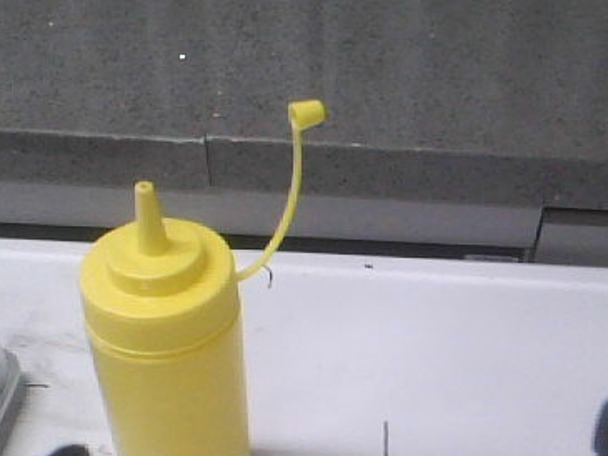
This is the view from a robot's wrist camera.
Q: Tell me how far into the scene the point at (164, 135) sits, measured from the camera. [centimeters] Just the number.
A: 52.6
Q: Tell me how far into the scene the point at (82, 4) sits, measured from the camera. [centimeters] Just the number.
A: 67.7
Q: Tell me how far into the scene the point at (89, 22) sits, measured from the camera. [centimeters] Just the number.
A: 65.2
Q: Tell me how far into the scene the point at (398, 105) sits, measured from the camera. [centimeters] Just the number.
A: 55.7
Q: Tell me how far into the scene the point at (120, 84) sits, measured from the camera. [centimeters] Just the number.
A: 57.7
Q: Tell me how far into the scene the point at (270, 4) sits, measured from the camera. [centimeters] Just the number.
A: 68.3
